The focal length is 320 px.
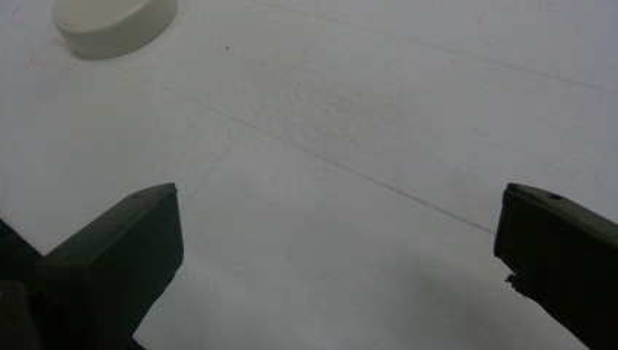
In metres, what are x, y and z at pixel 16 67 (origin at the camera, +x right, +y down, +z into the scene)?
(-0.213, -0.079, 0.231)

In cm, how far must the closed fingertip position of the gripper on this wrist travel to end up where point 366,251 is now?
3.6

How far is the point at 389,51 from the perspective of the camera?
184 millimetres

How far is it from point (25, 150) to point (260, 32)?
0.161 meters

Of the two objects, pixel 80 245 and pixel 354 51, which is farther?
pixel 354 51

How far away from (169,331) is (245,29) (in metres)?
0.181

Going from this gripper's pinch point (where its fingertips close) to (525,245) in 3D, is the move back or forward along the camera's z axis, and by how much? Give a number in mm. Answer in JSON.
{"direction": "back", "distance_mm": 34}

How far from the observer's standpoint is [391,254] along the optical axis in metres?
0.132

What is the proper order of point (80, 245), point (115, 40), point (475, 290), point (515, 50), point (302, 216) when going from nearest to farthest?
1. point (80, 245)
2. point (475, 290)
3. point (302, 216)
4. point (515, 50)
5. point (115, 40)

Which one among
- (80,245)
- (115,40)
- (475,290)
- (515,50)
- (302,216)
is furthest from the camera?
(115,40)

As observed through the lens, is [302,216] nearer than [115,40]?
Yes

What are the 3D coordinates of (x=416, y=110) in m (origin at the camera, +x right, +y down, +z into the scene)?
(0.056, -0.034, 0.164)

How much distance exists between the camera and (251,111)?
17.6 cm

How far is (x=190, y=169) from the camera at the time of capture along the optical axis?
0.164 meters

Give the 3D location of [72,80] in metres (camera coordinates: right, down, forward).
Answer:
(-0.161, -0.065, 0.214)

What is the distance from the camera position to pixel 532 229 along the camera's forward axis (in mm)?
76

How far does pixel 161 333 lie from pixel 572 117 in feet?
0.689

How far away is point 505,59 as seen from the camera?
0.172 m

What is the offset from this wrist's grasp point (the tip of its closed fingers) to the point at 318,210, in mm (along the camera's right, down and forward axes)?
(-4, 8, 33)

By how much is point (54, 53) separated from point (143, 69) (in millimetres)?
86

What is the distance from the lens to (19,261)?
156mm

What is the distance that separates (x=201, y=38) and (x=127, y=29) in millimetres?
48

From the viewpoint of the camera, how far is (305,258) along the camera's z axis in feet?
0.445

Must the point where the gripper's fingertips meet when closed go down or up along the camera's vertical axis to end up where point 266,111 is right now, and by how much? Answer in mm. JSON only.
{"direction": "up", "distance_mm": 44}

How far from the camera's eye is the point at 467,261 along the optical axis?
0.127m

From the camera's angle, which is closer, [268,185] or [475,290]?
[475,290]

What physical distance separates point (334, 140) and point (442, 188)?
56mm
